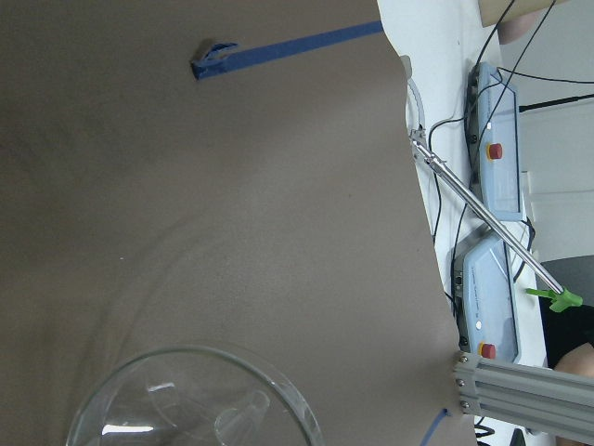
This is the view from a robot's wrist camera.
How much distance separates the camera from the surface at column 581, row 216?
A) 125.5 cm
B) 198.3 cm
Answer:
B
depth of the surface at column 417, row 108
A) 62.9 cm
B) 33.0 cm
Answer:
A
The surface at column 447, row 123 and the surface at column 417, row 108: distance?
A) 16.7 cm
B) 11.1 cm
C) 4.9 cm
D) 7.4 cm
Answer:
B
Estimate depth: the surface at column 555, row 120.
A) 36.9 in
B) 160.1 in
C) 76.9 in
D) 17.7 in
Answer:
C
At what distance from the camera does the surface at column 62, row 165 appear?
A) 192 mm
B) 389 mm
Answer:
A
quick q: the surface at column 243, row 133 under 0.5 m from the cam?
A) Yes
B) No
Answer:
A
